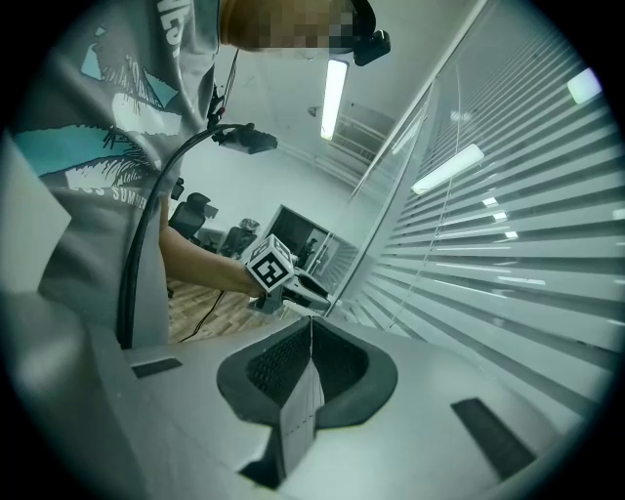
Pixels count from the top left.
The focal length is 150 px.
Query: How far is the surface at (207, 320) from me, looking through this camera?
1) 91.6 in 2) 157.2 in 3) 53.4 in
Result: 3) 53.4 in
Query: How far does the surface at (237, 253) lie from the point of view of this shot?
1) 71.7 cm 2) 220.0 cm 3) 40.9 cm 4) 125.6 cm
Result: 2) 220.0 cm
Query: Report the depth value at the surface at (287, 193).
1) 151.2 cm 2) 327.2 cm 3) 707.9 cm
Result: 2) 327.2 cm
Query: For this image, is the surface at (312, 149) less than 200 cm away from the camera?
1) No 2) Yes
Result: 1) No
